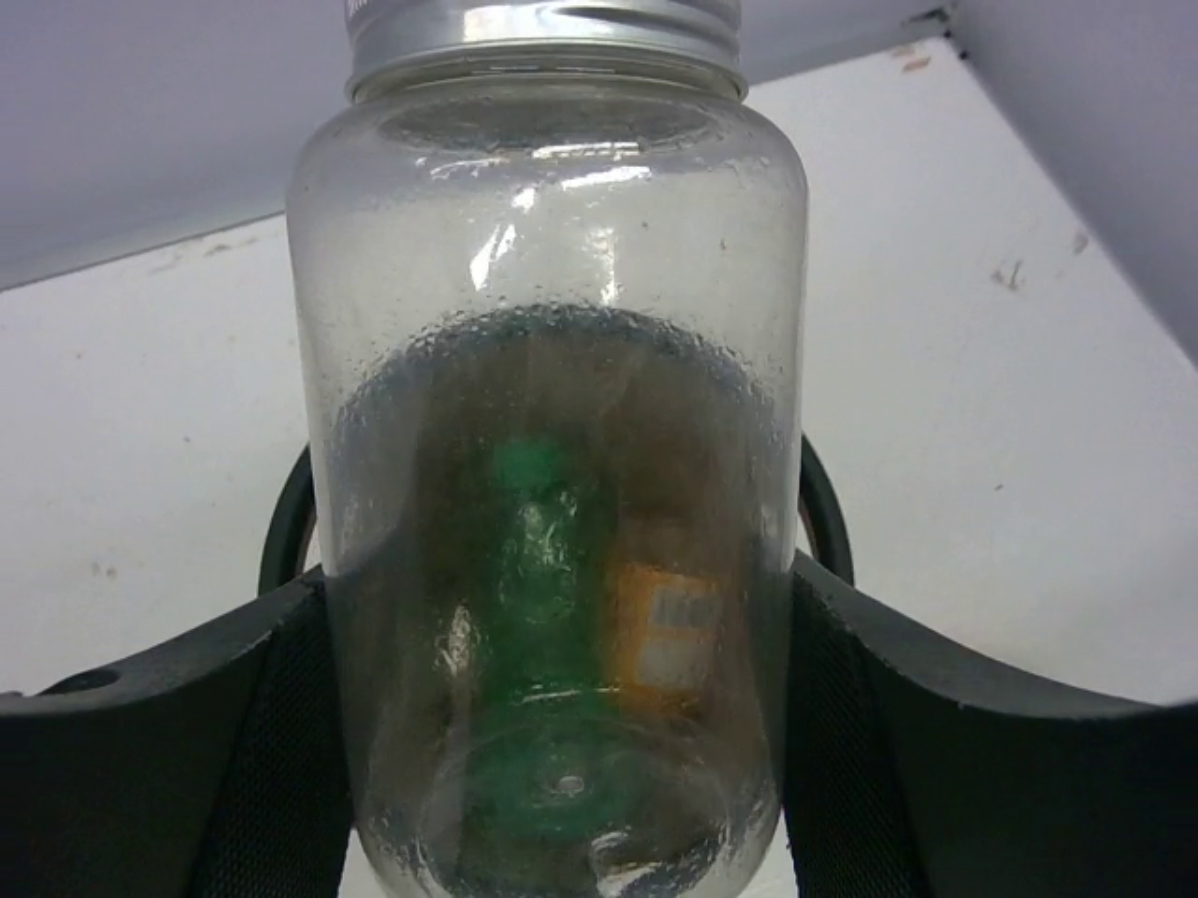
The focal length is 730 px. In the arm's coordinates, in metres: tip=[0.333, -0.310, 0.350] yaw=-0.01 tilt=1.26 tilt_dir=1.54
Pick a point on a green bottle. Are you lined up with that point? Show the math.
Green bottle: pixel (538, 724)
Where the gripper would land if lowered vertically: (570, 575)
Gap right in the image ≈ -0.005 m
Gap up in the image ≈ -0.031 m
Image right, in the arm's axes = (cos(yaw), sin(yaw)) = (cos(-0.01), sin(-0.01)) = (1.000, -0.010)
Image up, in the arm's axes = (-sin(yaw), cos(yaw)) = (0.010, 1.000)
Move = gap right × image right + gap up × image up = -0.005 × (1.000, -0.010) + (-0.031) × (0.010, 1.000) = (-0.005, -0.031) m
Goal = tip + move = (0.333, -0.310) + (-0.005, -0.031) = (0.328, -0.341) m
Distance to move = √((-0.005)² + (-0.031)²) = 0.031 m
Lined up (within 0.02 m)? 0.031 ≥ 0.02, so no
